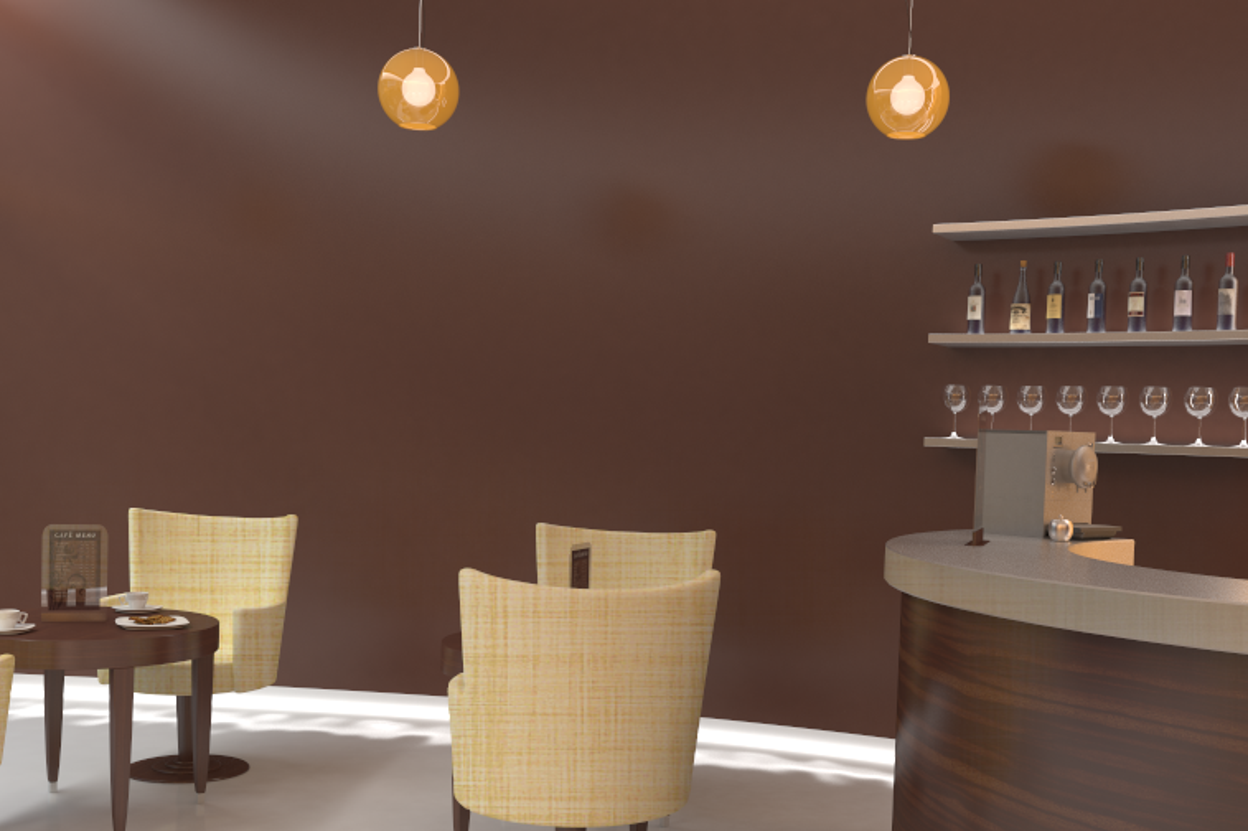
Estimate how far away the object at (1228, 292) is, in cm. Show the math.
Opposite edges: (1229, 252), (1227, 331)
Actual size ≈ 29.2 cm
Size in pixels = √((1229 - 1227)² + (331 - 252)²) = 79 px
Focal length ≈ 1460 px
Distance from the camera = focal length × actual size / size in pixels = 1460 × 29.2 / 79 = 539.6 cm
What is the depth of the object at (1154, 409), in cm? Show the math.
Opposite edges: (1156, 385), (1150, 445)
Actual size ≈ 23.0 cm
Size in pixels = √((1156 - 1150)² + (445 - 385)²) = 60 px
Distance from the camera = focal length × actual size / size in pixels = 1460 × 23.0 / 60 = 559.7 cm
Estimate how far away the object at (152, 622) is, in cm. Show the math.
Opposite edges: (115, 624), (189, 620)
Actual size ≈ 25.2 cm
Size in pixels = √((189 - 115)² + (624 - 620)²) = 74 px
Distance from the camera = focal length × actual size / size in pixels = 1460 × 25.2 / 74 = 497.2 cm
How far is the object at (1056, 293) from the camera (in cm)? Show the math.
Opposite edges: (1056, 261), (1055, 334)
Actual size ≈ 29.1 cm
Size in pixels = √((1056 - 1055)² + (334 - 261)²) = 73 px
Distance from the camera = focal length × actual size / size in pixels = 1460 × 29.1 / 73 = 582.0 cm
